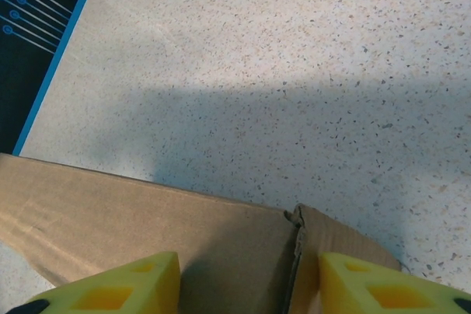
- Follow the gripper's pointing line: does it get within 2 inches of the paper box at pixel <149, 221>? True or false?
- true
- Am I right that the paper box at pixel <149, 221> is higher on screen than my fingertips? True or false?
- True.
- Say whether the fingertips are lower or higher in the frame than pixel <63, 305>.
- In the frame, the fingertips appear higher than pixel <63, 305>.
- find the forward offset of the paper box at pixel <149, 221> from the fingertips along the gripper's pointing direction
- In the pointing direction, the distance still to close between the jaws and the paper box at pixel <149, 221> is 2.6 centimetres.
